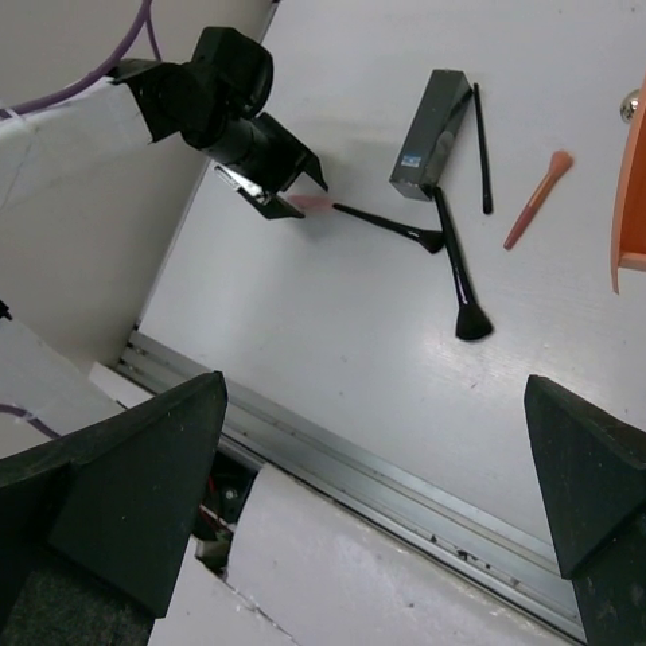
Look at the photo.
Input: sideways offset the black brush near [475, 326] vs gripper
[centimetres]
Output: right: 9.0
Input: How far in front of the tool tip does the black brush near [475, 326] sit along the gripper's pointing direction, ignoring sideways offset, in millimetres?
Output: 268
